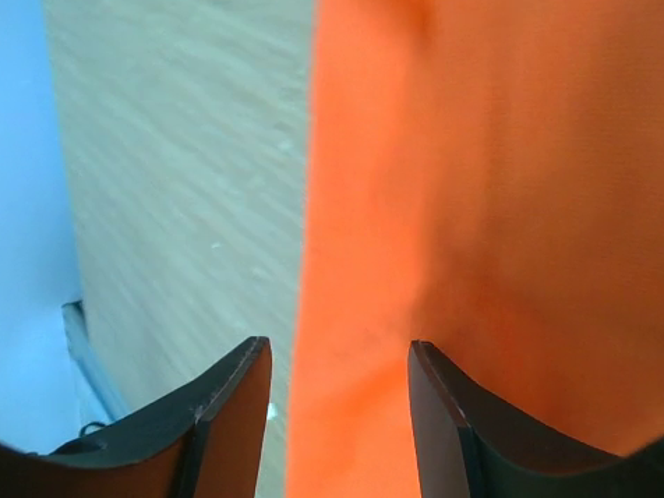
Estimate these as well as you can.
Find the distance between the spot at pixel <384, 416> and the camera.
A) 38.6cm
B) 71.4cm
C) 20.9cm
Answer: C
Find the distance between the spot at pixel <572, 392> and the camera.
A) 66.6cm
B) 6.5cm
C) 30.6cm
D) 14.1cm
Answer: D
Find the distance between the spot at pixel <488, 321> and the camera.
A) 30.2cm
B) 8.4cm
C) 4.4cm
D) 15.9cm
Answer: D
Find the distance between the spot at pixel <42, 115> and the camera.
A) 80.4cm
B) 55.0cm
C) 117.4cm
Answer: B
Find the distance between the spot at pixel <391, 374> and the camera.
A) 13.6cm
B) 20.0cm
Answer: B
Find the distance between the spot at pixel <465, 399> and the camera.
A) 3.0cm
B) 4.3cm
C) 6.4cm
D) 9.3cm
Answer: D
